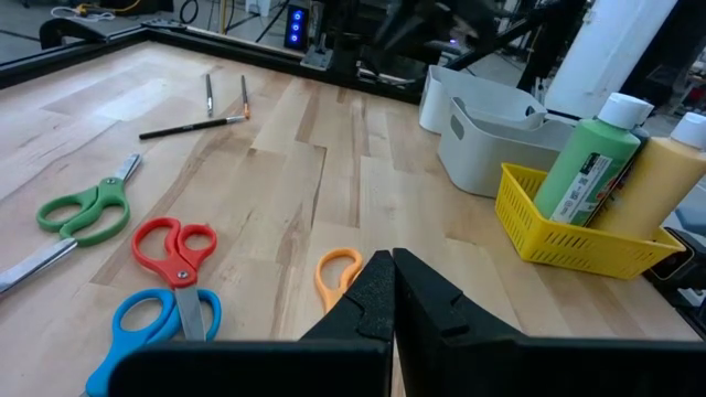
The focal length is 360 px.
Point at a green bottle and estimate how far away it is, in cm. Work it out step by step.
Pixel: (597, 153)
Endpoints: (568, 141), (617, 174)
Span in the image = sqrt((617 - 568)^2 + (174 - 141)^2) = 59 px
True span: about 4.8 cm
Depth = focal length * true span / span in the image = 360 * 4.8 / 59 = 29.3 cm
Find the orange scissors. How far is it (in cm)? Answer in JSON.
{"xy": [329, 293], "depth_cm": 25.3}
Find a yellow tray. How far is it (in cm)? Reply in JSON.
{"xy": [565, 246], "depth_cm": 33.1}
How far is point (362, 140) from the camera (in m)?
0.506
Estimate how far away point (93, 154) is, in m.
0.332
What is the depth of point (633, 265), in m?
0.344
